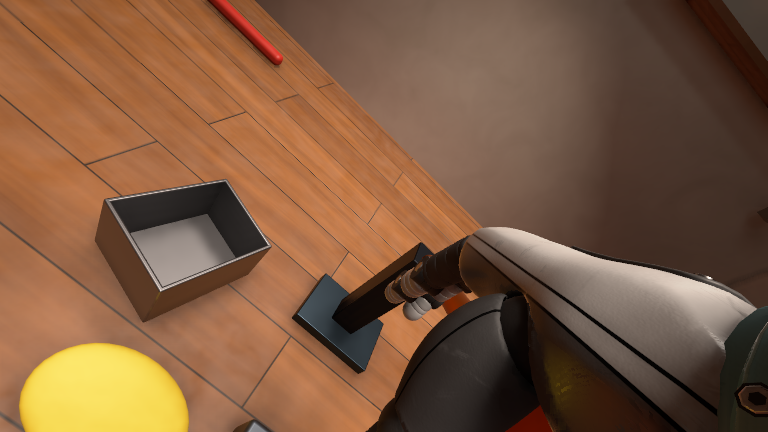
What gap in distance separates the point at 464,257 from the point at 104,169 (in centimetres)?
48.0

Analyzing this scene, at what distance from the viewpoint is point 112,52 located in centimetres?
50.8

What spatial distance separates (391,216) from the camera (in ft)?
2.48

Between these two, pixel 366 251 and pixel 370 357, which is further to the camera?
pixel 366 251

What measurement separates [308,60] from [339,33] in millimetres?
1814

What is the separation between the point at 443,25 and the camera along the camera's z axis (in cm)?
223.6

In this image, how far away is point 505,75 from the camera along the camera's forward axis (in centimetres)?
226.9

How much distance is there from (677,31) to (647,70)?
22.7 cm

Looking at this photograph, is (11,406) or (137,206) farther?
(137,206)

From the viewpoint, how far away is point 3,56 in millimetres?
399

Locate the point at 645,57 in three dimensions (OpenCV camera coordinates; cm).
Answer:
(163.9, -99.3, 198.9)

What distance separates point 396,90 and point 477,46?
66.8 centimetres

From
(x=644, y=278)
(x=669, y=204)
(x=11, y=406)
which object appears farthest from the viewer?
(x=669, y=204)

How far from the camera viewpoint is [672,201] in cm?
233.5

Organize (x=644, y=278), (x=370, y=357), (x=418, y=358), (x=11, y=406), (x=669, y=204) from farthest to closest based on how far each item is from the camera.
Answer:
(x=669, y=204) > (x=370, y=357) > (x=11, y=406) > (x=418, y=358) > (x=644, y=278)

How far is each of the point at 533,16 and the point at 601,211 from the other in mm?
1541

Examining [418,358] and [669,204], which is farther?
[669,204]

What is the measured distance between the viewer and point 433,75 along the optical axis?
7.919ft

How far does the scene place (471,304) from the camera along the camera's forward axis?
0.09m

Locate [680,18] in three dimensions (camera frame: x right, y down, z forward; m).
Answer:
(1.735, -1.155, 1.857)

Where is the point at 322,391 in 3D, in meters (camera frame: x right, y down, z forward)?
(-0.081, 0.231, 0.418)

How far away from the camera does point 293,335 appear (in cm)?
43.6

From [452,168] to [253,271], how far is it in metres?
2.45
